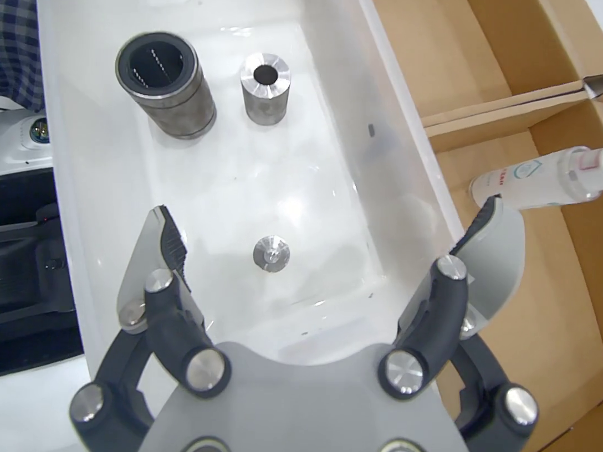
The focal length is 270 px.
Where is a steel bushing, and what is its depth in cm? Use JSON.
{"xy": [265, 94], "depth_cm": 19.4}
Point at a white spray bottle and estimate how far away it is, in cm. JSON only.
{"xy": [570, 174], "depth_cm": 16.7}
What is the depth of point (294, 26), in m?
0.264
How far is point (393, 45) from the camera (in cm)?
27.6
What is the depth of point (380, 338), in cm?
22.3
